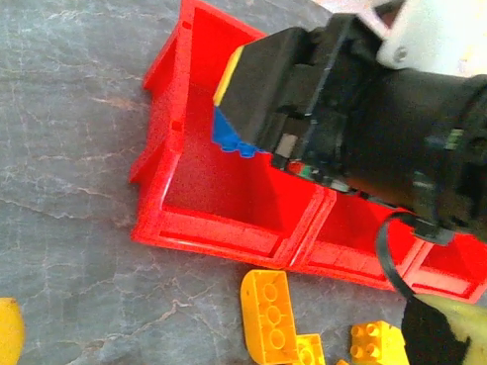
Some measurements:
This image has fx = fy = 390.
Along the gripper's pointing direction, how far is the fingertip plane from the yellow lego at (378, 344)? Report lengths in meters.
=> 0.149 meters
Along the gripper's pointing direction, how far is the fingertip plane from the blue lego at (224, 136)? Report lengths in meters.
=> 0.172 meters
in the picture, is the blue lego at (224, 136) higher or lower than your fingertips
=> Higher
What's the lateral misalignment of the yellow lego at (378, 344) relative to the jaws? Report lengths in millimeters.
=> Right 134 millimeters
